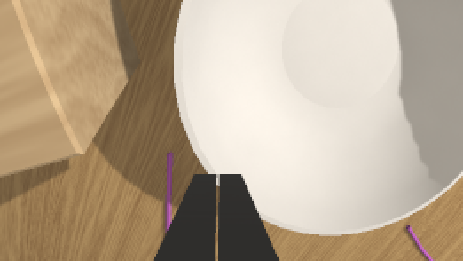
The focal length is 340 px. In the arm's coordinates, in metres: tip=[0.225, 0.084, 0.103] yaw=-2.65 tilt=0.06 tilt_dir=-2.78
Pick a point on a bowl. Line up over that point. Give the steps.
Bowl: at (346, 45)
Where the gripper would land: (213, 132)
Offset right in the picture: about 0.072 m
Offset up in the picture: about 0.033 m
Picture right, in the arm's axes = (cos(yaw), sin(yaw)) = (cos(-2.65), sin(-2.65)) = (-0.882, -0.472)
Picture up, in the arm's axes = (-sin(yaw), cos(yaw)) = (0.472, -0.882)
Move = offset right * picture right + offset up * picture up = 0.072 * (-0.882, -0.472) + 0.033 * (0.472, -0.882) = (-0.048, -0.063) m
New position = tip + move = (0.225, 0.084) + (-0.048, -0.063) = (0.177, 0.021) m
Length of the move = sqrt((-0.048)^2 + (-0.063)^2) = 0.079 m
Lined up before the move (within 0.02 m)? 0.079 >= 0.02, so no
